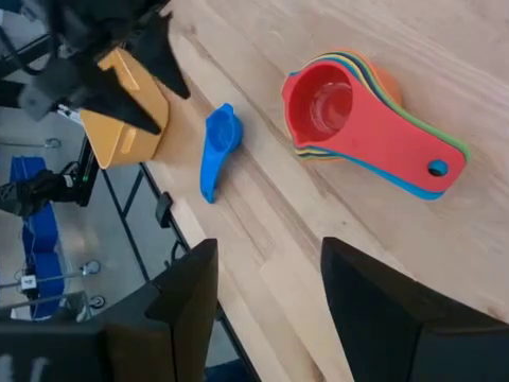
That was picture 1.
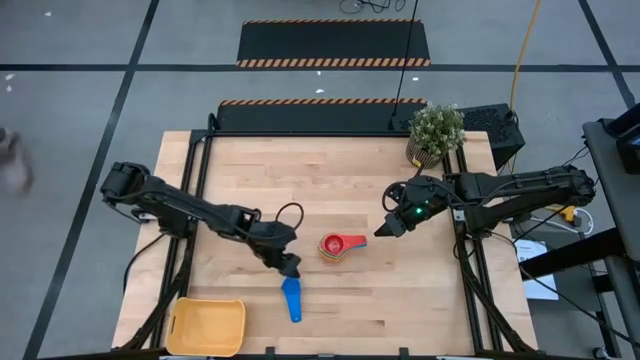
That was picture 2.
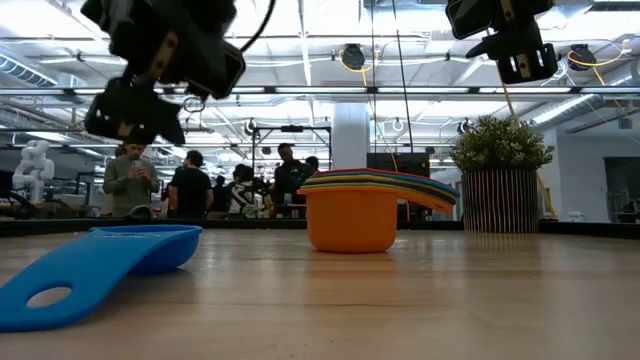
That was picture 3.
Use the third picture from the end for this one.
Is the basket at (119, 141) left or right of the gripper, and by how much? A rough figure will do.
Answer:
Left 177 mm.
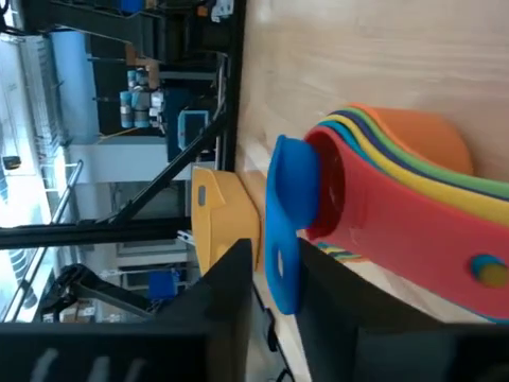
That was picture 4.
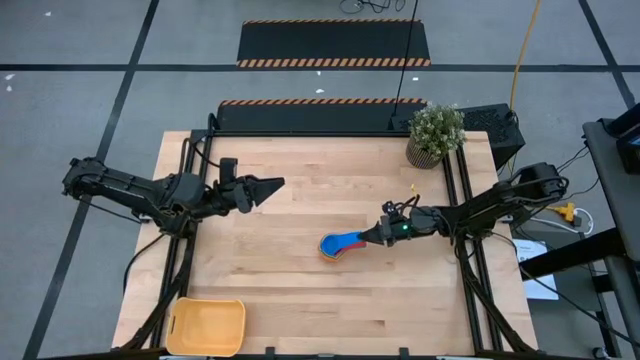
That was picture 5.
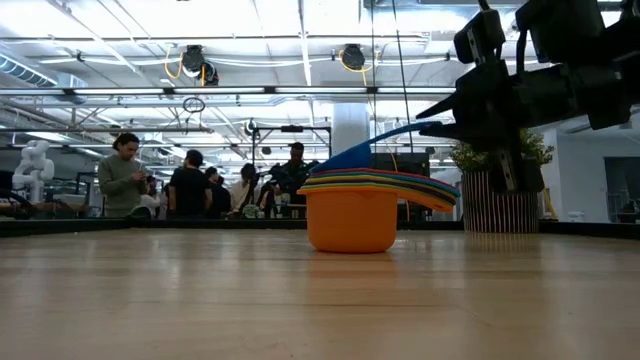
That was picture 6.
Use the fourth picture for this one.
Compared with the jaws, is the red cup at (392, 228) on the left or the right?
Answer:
Right.
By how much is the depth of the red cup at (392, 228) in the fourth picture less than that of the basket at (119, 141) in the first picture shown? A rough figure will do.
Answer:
361 mm.
